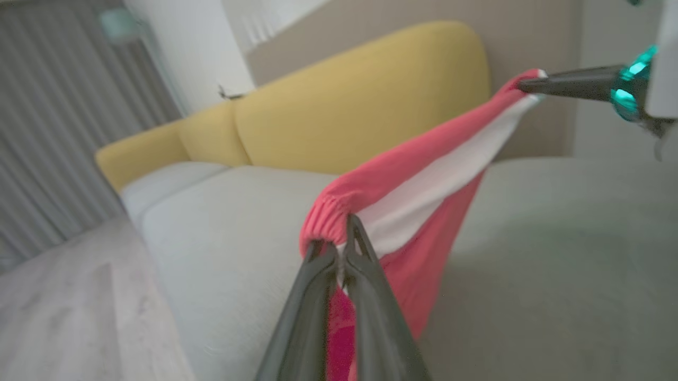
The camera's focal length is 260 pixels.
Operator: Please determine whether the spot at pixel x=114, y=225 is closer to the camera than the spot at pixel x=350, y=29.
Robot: no
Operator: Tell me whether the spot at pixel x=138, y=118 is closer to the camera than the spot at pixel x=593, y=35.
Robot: no
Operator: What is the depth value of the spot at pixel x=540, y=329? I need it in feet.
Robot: about 0.7 ft
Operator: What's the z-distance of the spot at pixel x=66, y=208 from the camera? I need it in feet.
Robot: about 7.8 ft
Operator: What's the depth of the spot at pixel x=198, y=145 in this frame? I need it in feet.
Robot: about 6.2 ft
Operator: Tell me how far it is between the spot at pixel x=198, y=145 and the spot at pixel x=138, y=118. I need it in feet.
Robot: about 4.7 ft
